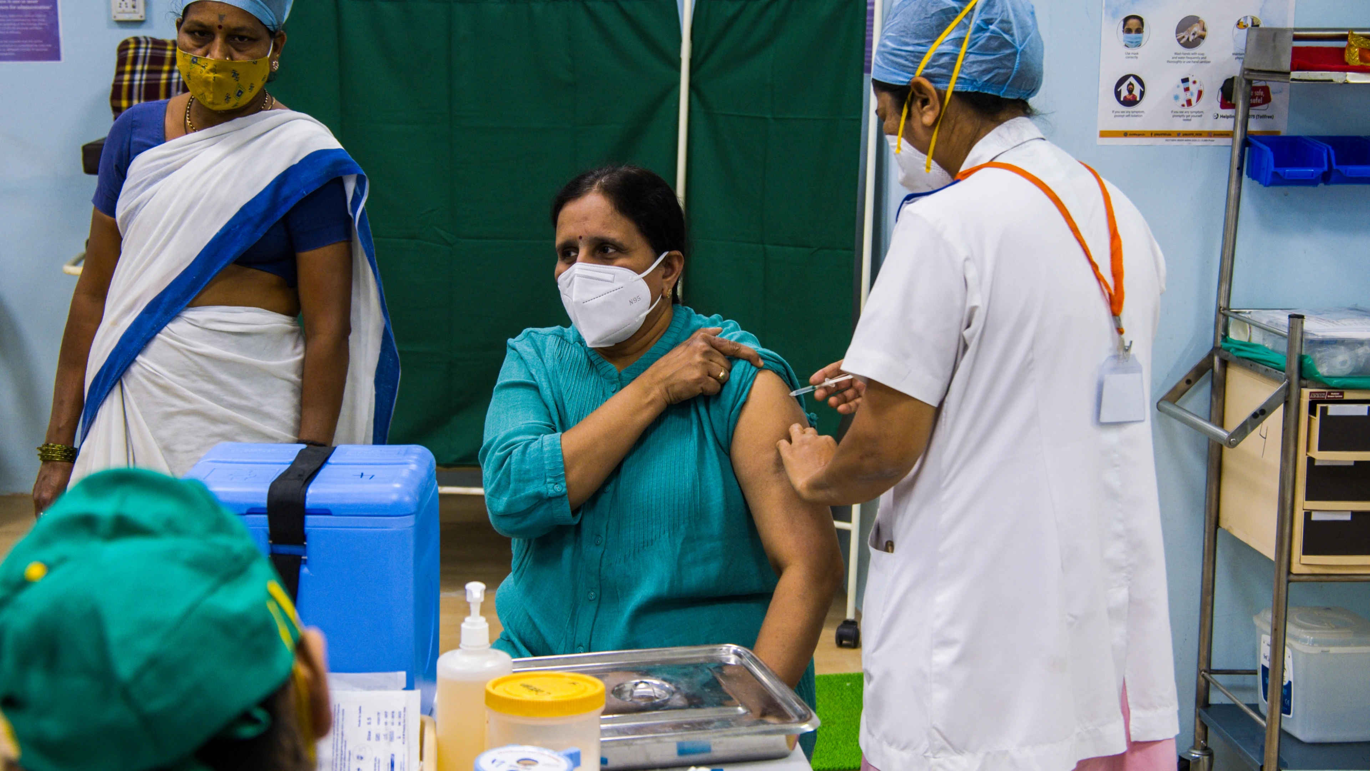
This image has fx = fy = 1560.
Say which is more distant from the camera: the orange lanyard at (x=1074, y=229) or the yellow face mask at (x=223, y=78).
the yellow face mask
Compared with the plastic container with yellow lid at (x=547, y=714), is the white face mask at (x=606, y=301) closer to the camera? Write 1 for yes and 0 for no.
0
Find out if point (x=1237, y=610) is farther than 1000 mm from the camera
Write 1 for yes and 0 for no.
1
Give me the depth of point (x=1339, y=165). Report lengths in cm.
321.9 cm
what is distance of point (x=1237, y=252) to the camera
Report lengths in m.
3.341 m
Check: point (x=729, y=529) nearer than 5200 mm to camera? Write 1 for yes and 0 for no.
1
